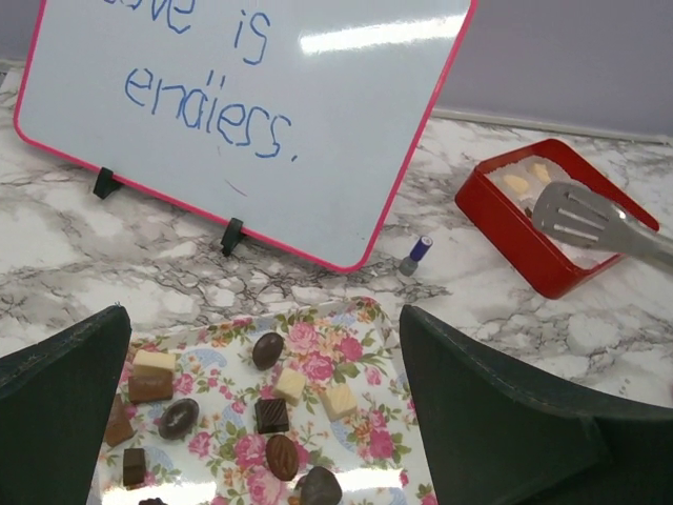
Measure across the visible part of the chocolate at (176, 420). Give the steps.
Physical size ≈ 3.6 cm
Edges: (161, 436), (195, 402)
Apparent size = √((195 − 161)² + (436 − 402)²) = 48 px
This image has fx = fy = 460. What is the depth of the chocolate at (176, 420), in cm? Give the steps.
Depth = focal length × physical size ÷ apparent size = 460 × 3.6 ÷ 48 = 34.5 cm
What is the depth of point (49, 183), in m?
0.504
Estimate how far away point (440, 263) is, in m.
0.541
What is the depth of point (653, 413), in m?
0.061
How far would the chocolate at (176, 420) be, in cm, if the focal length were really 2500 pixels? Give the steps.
Depth = focal length × physical size ÷ apparent size = 2500 × 3.6 ÷ 48 = 187.5 cm
